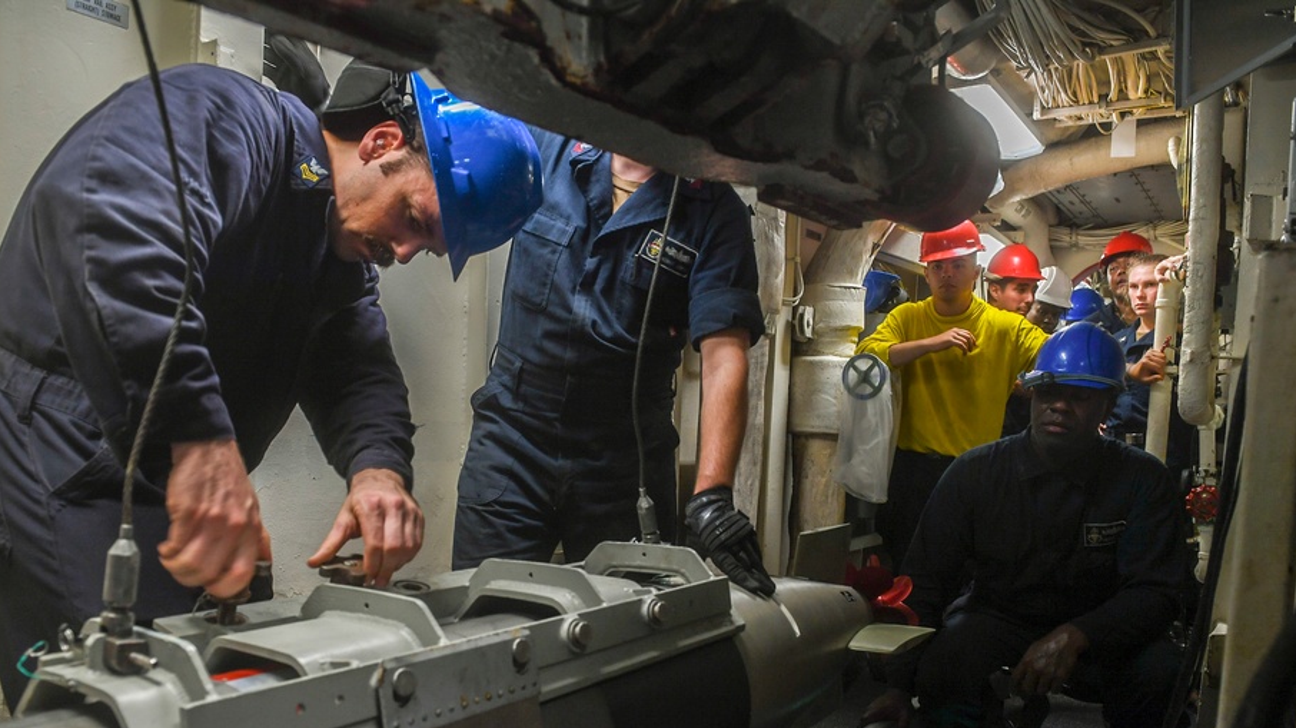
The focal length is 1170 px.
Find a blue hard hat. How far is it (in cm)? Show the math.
Position in the image: (477, 172)
Edges: (418, 75), (501, 243)
Size in pixels = √((501 − 418)² + (243 − 75)²) = 187 px
True size ≈ 27.8 cm
Depth = focal length × true size / size in pixels = 1170 × 27.8 / 187 = 173.9 cm
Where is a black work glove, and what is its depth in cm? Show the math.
Position in the image: (727, 539)
Edges: (695, 494), (766, 595)
Size in pixels = √((766 − 695)² + (595 − 494)²) = 123 px
True size ≈ 20.1 cm
Depth = focal length × true size / size in pixels = 1170 × 20.1 / 123 = 191.2 cm
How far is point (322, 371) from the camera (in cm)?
202.2
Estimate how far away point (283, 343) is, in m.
1.937
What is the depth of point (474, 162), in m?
1.717
